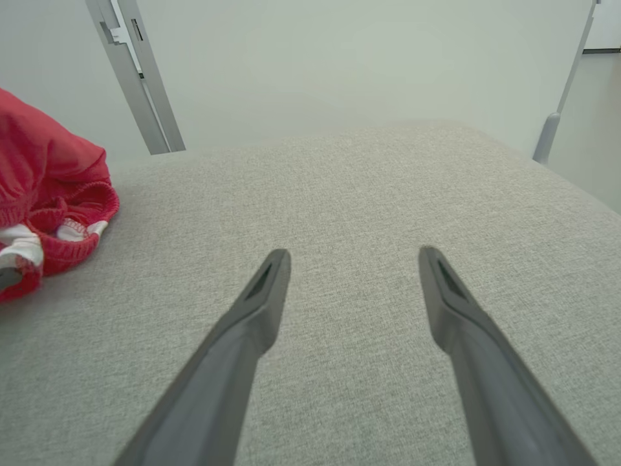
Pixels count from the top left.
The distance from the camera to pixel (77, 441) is 16.5 cm.
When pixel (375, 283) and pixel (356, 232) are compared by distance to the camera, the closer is pixel (375, 283).
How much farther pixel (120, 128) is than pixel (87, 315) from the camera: 47.4 cm.
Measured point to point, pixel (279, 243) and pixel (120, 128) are 61.3 cm apart.
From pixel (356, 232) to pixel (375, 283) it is 5.6 cm.
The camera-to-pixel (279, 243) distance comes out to 25.8 cm.
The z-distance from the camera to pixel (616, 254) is 23.2 cm.
